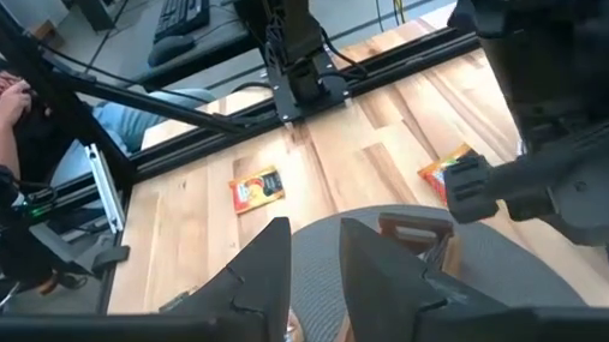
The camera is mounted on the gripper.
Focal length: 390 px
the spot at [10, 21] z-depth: 19.3 inches
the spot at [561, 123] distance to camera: 9.0 inches
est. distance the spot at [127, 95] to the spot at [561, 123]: 22.4 inches
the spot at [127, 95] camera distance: 23.4 inches
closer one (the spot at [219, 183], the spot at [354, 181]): the spot at [354, 181]
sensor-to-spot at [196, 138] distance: 27.9 inches
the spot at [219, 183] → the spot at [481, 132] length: 15.3 inches
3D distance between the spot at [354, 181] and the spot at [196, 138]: 13.0 inches
